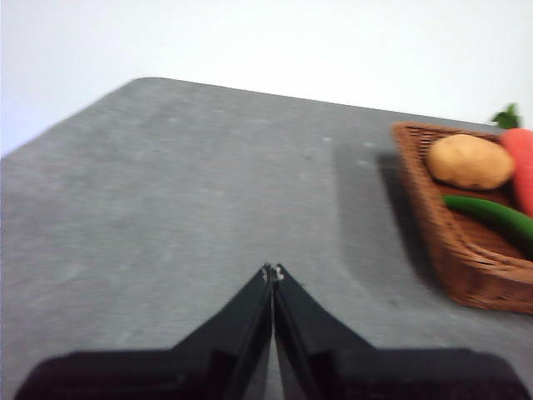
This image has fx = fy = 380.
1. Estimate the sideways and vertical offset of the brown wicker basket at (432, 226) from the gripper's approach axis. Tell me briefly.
Move 12.9 cm right and 5.4 cm down.
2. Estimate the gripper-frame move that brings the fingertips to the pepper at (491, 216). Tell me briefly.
Go 22.0 cm right, 7.7 cm down and 23.7 cm forward.
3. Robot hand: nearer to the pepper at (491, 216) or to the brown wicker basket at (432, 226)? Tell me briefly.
My pick is the brown wicker basket.
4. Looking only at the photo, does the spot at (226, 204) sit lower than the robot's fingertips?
No.
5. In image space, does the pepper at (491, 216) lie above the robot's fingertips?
Yes.
